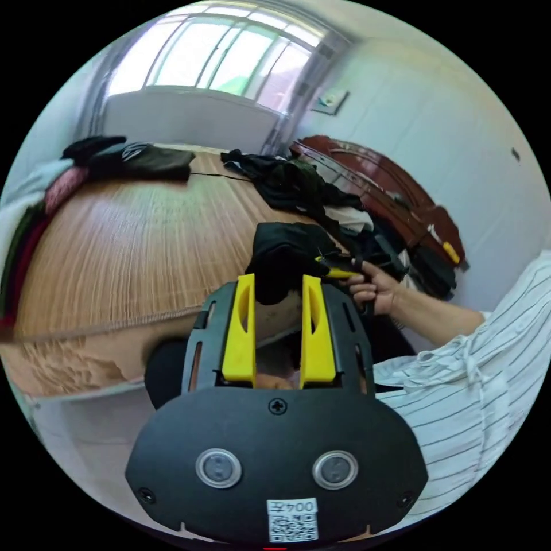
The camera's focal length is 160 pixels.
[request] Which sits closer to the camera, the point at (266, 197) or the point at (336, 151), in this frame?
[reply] The point at (266, 197)
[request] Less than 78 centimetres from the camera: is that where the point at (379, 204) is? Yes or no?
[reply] No
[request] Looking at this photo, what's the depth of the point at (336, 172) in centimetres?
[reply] Roughly 141.0 centimetres
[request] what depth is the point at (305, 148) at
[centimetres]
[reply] Roughly 171.7 centimetres
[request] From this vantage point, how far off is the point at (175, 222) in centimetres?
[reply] Roughly 39.9 centimetres
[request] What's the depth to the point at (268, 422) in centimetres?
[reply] Roughly 4.1 centimetres
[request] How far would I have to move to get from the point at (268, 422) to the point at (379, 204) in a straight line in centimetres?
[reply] Roughly 154.9 centimetres
